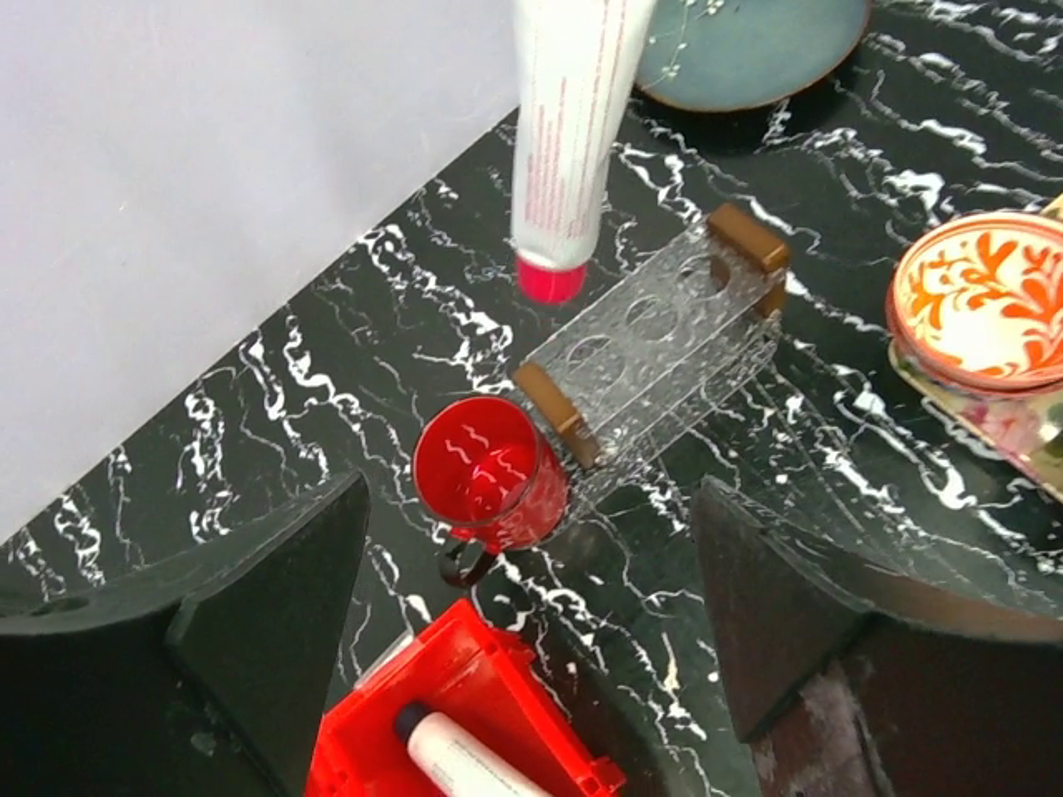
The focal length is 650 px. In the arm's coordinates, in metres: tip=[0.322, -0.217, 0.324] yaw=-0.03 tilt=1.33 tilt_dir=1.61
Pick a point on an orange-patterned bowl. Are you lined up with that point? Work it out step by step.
Orange-patterned bowl: pixel (980, 283)
Spot straight below the gripper: (669, 640)
Gap right in the picture ≈ 0.221 m
Gap up in the picture ≈ 0.208 m
Picture right, in the arm's axes = (cos(yaw), sin(yaw)) = (cos(-0.03), sin(-0.03)) = (1.000, -0.030)
Picture up, in the arm's axes = (-sin(yaw), cos(yaw)) = (0.030, 1.000)
Move = gap right × picture right + gap up × picture up = 0.221 × (1.000, -0.030) + 0.208 × (0.030, 1.000) = (0.227, 0.201) m
New position = tip + move = (0.322, -0.217) + (0.227, 0.201) = (0.549, -0.016) m
Distance to move = √(0.227² + 0.201²) = 0.303 m
Lined up (within 0.02 m)? 0.303 ≥ 0.02, so no
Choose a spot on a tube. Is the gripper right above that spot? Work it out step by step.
Tube: pixel (577, 45)
Spot straight below the gripper: (669, 640)
Gap right in the picture ≈ 0.022 m (measured in the arm's xy plane; from this camera angle, the point appears left of the landing spot)
Gap up in the picture ≈ 0.110 m
Picture right, in the arm's axes = (cos(yaw), sin(yaw)) = (cos(-0.03), sin(-0.03)) = (1.000, -0.030)
Picture up, in the arm's axes = (-sin(yaw), cos(yaw)) = (0.030, 1.000)
Move = gap right × picture right + gap up × picture up = 0.022 × (1.000, -0.030) + 0.110 × (0.030, 1.000) = (0.025, 0.109) m
New position = tip + move = (0.322, -0.217) + (0.025, 0.109) = (0.347, -0.108) m
Distance to move = √(0.025² + 0.109²) = 0.112 m
Lined up (within 0.02 m)? 0.112 ≥ 0.02, so no
